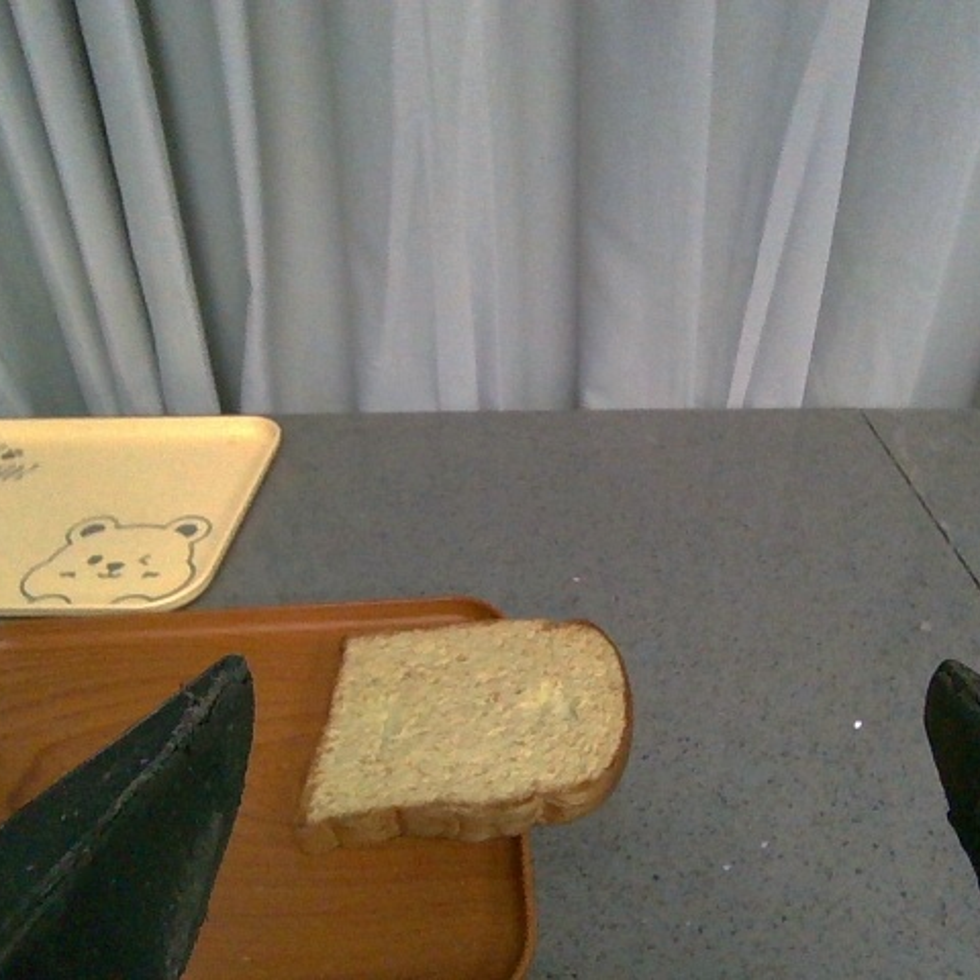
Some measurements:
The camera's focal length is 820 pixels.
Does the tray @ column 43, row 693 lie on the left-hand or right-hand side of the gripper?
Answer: Left
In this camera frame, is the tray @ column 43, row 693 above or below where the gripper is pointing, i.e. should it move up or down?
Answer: Down
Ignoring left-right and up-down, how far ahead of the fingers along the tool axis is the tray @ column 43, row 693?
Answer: 240mm
